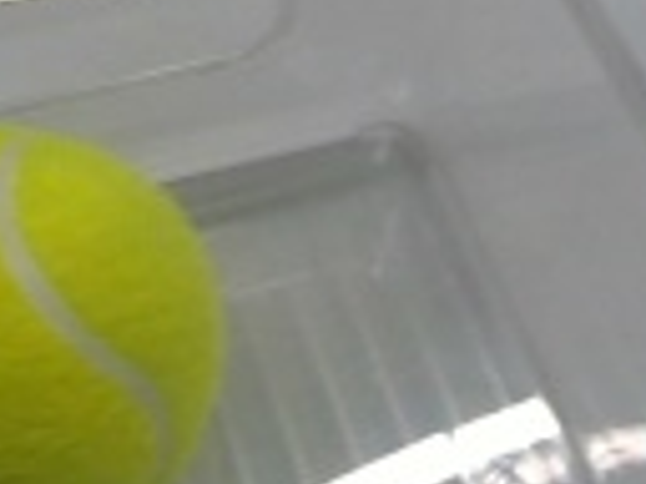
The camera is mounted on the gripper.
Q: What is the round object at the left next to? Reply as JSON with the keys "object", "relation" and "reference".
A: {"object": "tennis ball", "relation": "next to", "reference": "clear plastic surface with a ribbed recess"}
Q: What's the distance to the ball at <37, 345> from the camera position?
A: approximately 5.9in
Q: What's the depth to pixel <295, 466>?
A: approximately 7.8in
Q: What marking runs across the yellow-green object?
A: a curved pale seam line
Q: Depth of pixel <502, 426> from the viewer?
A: approximately 8.1in
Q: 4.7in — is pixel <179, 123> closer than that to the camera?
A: no
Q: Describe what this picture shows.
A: A blurry close-up shows part of a yellow-green tennis ball at the left, beside a greyish, see-through plastic surface with a ribbed recess and bright reflections near the bottom.
